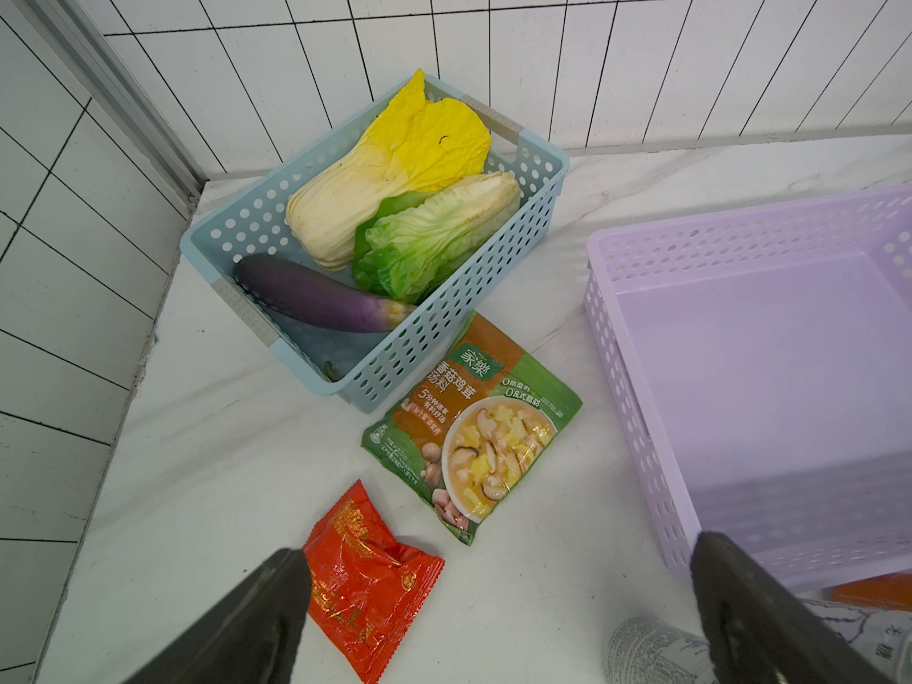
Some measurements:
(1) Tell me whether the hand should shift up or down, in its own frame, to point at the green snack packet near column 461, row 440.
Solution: down
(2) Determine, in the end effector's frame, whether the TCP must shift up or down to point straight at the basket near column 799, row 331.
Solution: down
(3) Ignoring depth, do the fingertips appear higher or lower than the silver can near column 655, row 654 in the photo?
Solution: higher
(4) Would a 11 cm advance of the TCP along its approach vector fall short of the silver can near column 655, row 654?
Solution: no
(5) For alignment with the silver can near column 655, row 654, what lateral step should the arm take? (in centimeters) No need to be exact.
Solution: 9 cm to the right
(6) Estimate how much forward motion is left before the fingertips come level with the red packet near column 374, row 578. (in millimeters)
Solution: ~109 mm
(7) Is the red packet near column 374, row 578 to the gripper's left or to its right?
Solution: left
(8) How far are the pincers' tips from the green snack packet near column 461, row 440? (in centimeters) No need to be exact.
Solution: ~22 cm
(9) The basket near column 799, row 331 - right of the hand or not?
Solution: yes
